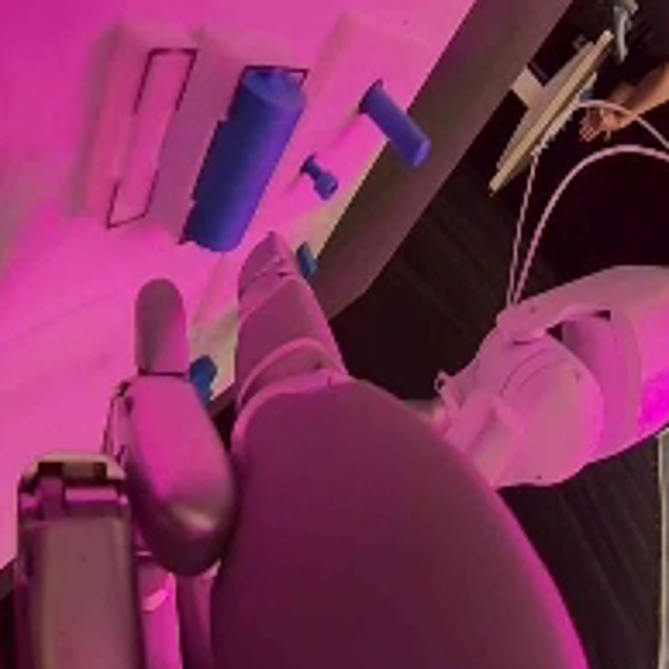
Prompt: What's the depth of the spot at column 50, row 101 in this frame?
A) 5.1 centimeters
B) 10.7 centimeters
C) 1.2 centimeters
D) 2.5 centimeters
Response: B) 10.7 centimeters

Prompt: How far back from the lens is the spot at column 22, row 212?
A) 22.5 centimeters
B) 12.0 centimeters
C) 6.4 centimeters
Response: B) 12.0 centimeters

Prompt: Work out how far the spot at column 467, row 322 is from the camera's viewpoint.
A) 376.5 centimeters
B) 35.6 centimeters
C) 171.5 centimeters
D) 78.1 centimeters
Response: C) 171.5 centimeters

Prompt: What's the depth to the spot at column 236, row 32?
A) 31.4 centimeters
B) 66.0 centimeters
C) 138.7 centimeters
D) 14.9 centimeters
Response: D) 14.9 centimeters

